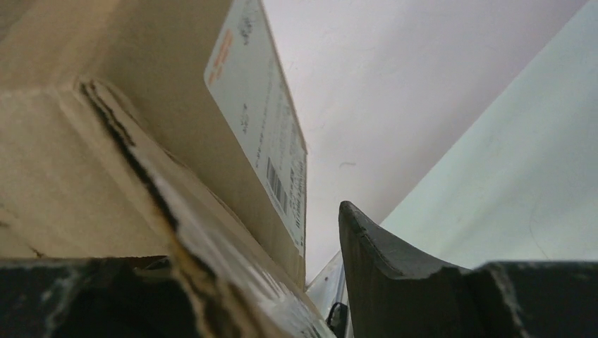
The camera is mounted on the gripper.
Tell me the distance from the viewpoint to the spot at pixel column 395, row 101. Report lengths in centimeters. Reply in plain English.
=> 56.5 cm from the camera.
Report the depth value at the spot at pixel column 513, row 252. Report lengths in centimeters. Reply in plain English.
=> The depth is 27.3 cm.
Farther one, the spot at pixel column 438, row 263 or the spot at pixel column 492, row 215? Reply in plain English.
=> The spot at pixel column 492, row 215 is deeper.
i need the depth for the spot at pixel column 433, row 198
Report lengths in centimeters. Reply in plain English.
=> Maybe 46.8 cm.
